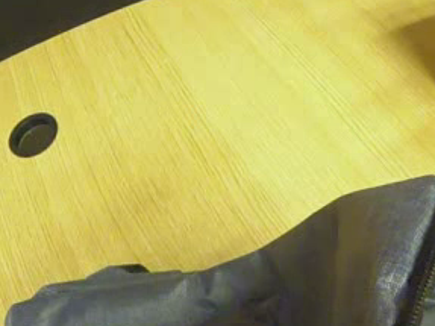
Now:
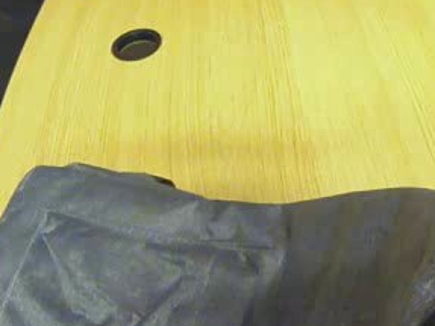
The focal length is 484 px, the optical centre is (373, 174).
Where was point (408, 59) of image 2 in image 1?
[303, 58]
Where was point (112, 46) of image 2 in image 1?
[9, 143]
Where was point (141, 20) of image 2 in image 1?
[25, 106]
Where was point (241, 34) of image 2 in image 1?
[130, 83]
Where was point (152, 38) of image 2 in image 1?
[45, 122]
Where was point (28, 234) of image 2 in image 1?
out of view
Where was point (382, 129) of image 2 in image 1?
[312, 137]
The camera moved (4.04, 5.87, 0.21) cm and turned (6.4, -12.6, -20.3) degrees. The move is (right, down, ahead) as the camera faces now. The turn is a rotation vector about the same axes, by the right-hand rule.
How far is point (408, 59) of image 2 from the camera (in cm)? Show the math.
Match in image 1: (303, 58)
Lens distortion: too large to triangulate
Estimated depth ≈ 51.2 cm
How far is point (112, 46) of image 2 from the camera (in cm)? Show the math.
Match in image 1: (9, 143)
Lens distortion: too large to triangulate
Estimated depth ≈ 46.6 cm
